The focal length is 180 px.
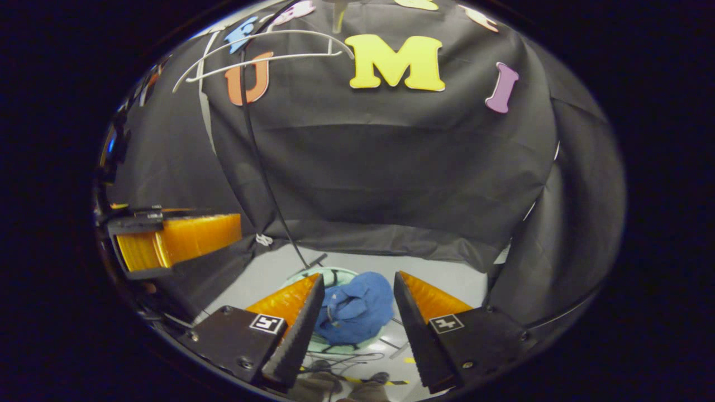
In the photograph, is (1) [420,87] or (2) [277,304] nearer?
(2) [277,304]

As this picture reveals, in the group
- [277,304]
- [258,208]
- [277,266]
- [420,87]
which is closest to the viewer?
[277,304]

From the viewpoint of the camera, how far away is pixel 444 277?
3.510ft

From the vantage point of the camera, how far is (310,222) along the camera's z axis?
3.516ft

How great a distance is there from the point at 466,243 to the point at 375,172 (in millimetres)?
829

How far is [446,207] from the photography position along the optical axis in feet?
2.834

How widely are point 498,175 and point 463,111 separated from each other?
370mm

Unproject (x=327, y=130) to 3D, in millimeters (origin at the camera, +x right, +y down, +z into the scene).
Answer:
(-129, -347, 660)

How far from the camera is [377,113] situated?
598 millimetres

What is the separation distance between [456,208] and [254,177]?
105.0 centimetres

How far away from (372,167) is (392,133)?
19.8 cm

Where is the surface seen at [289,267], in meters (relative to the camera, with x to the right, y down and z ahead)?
(-0.479, 0.483, 1.102)

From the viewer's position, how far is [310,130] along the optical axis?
2.148ft

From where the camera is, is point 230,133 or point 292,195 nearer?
point 230,133

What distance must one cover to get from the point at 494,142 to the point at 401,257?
3.378ft

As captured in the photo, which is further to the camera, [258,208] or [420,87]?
[258,208]

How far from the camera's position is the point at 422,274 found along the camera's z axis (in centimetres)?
110.8

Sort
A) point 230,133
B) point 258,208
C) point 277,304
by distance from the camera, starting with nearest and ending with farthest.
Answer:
point 277,304 < point 230,133 < point 258,208

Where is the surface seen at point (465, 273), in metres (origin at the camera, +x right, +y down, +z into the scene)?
(0.793, 0.573, 1.057)

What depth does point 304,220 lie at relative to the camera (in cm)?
105.8

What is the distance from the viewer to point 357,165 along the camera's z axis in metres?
0.771

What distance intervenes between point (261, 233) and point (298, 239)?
27.2cm

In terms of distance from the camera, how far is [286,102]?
55.9 cm
